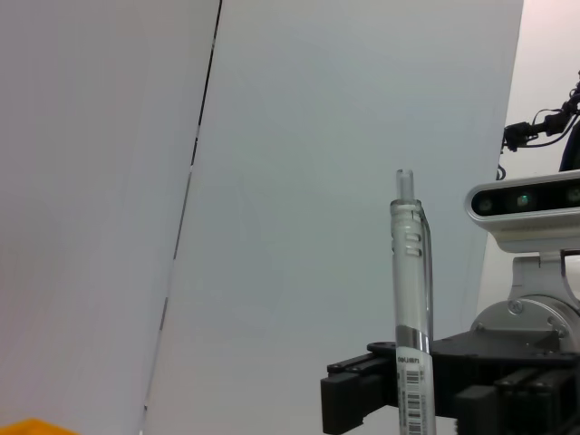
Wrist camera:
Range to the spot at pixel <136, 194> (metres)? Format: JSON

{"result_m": 0.643}

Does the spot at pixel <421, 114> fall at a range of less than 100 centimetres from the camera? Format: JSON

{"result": true}

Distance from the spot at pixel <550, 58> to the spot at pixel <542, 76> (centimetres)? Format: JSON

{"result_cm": 8.2}

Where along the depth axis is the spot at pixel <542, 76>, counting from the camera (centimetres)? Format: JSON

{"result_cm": 230.9}

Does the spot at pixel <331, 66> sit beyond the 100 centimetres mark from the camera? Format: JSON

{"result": false}

